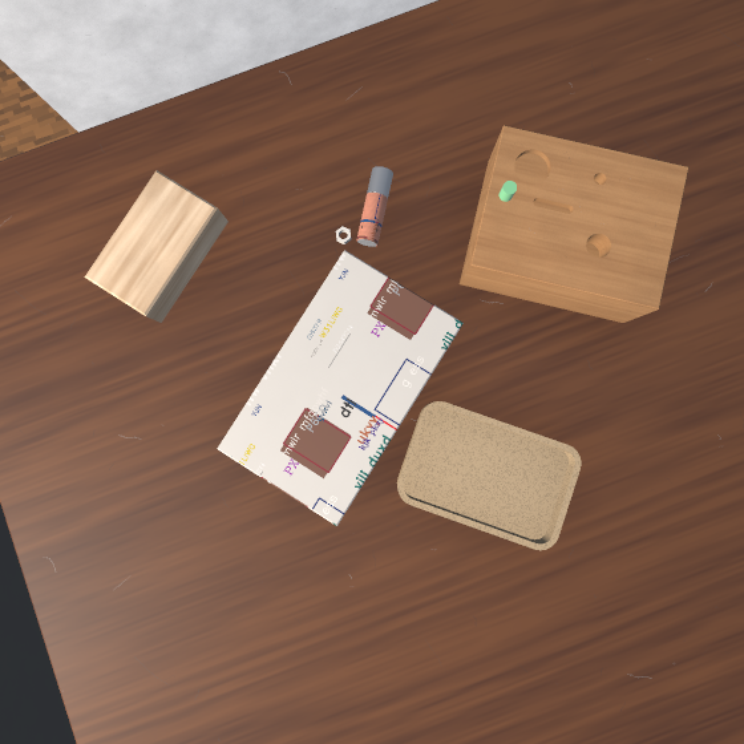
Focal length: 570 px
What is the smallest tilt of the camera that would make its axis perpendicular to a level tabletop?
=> 4°
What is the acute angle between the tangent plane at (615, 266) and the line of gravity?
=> 90°
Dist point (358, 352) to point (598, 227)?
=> 15.8 centimeters
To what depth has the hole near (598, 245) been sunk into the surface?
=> 1.8 centimeters
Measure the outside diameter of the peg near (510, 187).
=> 0.8 centimeters
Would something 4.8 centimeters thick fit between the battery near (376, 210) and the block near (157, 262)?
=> yep
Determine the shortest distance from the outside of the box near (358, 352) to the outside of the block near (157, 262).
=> 8.7 centimeters
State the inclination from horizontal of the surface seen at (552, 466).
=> 0°
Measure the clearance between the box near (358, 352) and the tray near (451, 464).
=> 0.9 centimeters
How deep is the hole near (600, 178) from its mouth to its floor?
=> 1.1 centimeters
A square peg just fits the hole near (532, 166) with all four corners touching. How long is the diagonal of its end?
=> 2.1 centimeters
